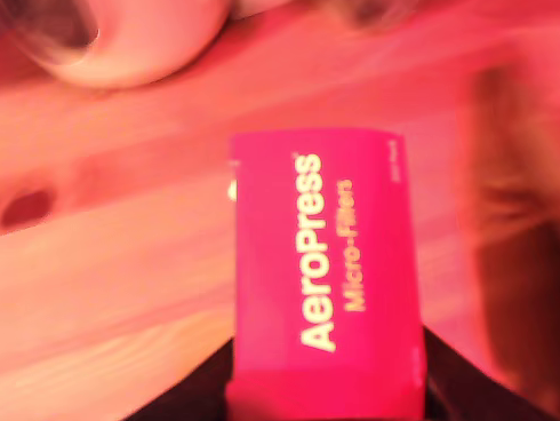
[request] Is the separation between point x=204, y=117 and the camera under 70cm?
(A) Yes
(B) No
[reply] (A) Yes
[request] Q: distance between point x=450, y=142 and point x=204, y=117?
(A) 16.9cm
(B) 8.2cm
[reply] (A) 16.9cm
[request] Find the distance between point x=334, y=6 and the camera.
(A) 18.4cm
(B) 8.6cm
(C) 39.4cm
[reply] (C) 39.4cm
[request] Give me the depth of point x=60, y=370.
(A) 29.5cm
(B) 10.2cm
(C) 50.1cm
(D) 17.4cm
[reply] (A) 29.5cm
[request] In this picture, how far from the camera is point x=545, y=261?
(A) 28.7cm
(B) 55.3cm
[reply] (A) 28.7cm
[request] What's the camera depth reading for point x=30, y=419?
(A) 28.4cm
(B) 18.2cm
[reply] (A) 28.4cm
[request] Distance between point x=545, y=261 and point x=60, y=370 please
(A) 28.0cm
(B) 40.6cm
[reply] (A) 28.0cm
